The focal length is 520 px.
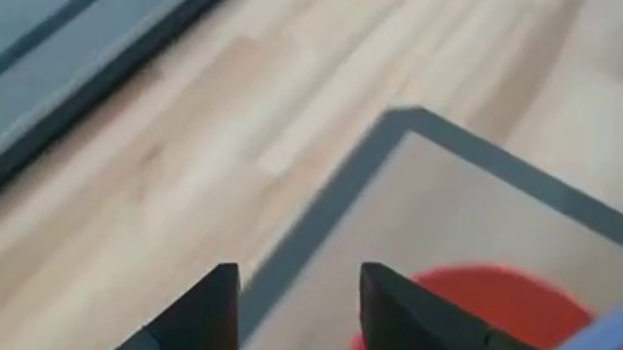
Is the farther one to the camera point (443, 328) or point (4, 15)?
point (4, 15)

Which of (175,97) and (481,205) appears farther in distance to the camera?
(175,97)

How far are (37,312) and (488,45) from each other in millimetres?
421

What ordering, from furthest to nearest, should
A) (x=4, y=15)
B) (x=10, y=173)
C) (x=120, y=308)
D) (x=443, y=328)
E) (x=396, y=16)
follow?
(x=4, y=15) → (x=396, y=16) → (x=10, y=173) → (x=120, y=308) → (x=443, y=328)

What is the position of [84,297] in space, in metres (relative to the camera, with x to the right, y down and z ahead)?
(-0.154, 0.083, 0.336)

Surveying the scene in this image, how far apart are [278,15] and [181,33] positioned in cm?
9.0

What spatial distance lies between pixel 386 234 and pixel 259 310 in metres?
0.10

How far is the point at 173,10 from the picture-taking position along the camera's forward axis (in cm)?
45.5

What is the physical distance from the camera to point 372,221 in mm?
381

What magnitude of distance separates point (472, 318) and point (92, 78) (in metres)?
0.40

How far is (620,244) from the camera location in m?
0.39

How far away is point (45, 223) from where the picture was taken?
1.188 feet

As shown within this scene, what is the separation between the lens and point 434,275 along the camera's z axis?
0.943 feet

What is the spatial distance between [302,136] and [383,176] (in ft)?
0.23

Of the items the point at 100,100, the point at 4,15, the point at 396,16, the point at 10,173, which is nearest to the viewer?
the point at 10,173

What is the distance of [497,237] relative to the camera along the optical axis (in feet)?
1.25

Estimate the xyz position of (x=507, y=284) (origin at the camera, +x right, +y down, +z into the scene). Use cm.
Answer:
(10.6, 6.1, 29.6)

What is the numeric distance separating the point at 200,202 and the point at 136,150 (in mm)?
71

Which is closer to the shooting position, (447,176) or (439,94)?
(447,176)

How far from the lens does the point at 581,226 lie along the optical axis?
391 mm

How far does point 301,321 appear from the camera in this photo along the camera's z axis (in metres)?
0.34

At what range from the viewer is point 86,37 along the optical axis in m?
1.64

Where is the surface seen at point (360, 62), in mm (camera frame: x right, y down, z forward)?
(41, -97, 461)
